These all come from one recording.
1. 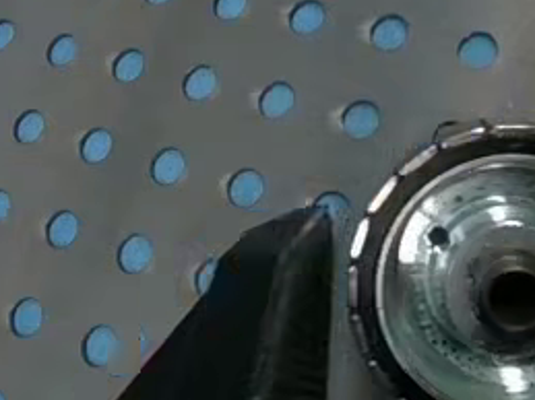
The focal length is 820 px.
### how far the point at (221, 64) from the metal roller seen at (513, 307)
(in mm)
77

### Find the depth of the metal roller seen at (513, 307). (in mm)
89

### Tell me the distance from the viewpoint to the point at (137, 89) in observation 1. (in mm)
154

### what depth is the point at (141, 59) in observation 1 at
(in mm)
156

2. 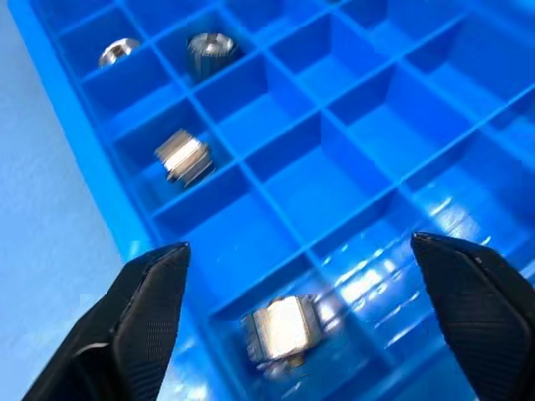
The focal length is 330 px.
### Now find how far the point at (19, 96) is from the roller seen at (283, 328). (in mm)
261

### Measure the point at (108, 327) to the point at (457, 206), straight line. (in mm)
167

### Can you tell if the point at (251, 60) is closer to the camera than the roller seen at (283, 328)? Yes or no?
No.

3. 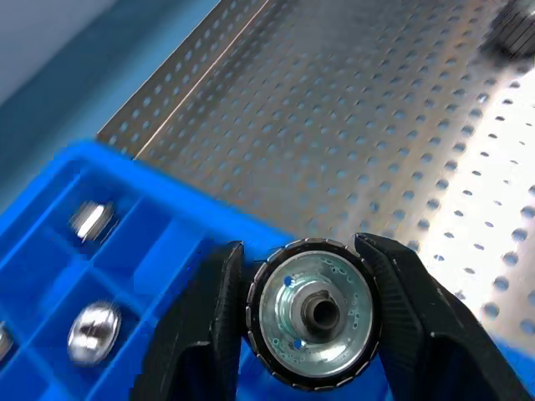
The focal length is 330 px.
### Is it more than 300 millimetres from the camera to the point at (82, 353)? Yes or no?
No.

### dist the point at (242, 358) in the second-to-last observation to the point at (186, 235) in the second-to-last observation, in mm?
71

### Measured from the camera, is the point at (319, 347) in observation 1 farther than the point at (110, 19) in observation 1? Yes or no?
No.

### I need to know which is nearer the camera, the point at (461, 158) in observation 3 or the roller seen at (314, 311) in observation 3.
roller seen at (314, 311) in observation 3

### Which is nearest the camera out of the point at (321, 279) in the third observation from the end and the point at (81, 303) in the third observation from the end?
point at (321, 279) in the third observation from the end

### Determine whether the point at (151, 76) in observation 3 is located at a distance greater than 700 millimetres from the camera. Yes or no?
No.

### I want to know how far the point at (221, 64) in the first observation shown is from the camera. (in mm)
148

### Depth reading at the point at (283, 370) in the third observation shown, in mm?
82

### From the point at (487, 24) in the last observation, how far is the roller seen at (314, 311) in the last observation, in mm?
280

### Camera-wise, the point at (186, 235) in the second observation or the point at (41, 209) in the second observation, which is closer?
point at (186, 235) in the second observation

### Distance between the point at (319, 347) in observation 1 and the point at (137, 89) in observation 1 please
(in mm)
72

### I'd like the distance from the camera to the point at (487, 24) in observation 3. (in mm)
246

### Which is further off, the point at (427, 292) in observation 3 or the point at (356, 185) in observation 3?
point at (356, 185) in observation 3

